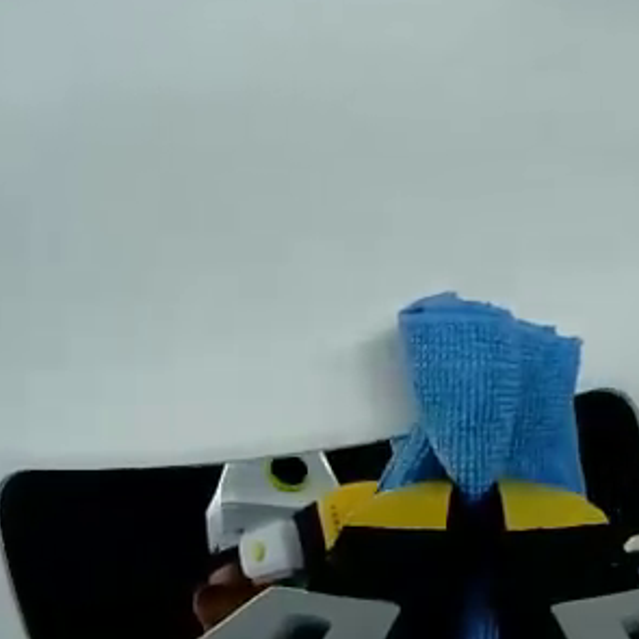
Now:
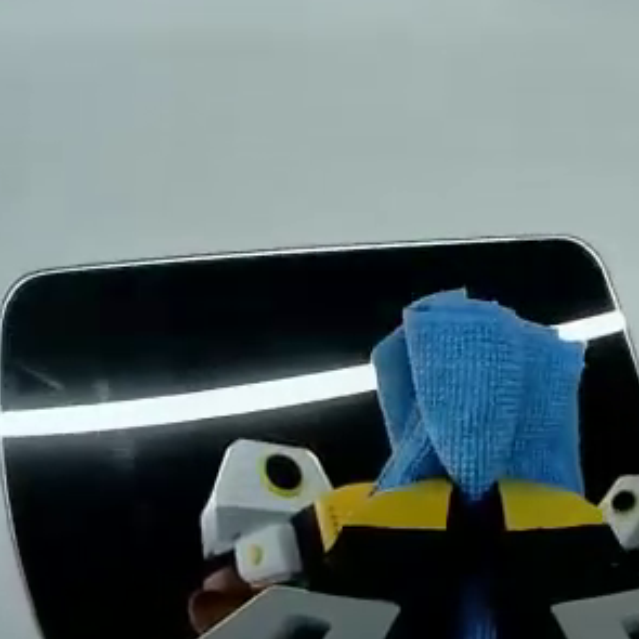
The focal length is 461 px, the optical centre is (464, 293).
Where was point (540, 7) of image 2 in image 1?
[563, 54]
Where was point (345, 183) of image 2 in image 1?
[343, 338]
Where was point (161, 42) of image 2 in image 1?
[118, 134]
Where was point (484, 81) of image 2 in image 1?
[503, 170]
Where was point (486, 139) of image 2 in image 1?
[506, 256]
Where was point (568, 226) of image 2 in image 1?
[597, 359]
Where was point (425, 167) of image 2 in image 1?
hidden
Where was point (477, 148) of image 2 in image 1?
[496, 270]
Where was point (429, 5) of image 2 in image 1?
[437, 63]
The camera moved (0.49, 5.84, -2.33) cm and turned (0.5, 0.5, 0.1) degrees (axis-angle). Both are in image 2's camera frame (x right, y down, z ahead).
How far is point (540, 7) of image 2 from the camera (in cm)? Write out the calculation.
Same point in image 1: (563, 54)
Lens distortion: too large to triangulate
Depth ≈ 28.6 cm
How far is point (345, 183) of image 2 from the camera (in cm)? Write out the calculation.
Same point in image 1: (343, 338)
Lens distortion: small
Corrected for the turn = (343, 338) rotated by (-0.5, -0.5, -0.1) degrees = (339, 342)
Shift in y = 342 - 183 = 159 px
Pixels from centre = 342 - 293 = 49 px
Depth = (focal length * move down - pixels from centre * move ahead) / shift = (461 * 5.84 - 49 * (-2.33)) / 159 = (2692.24 - (-114.17)) / 159 = 2806.41 / 159 = 17.7 cm
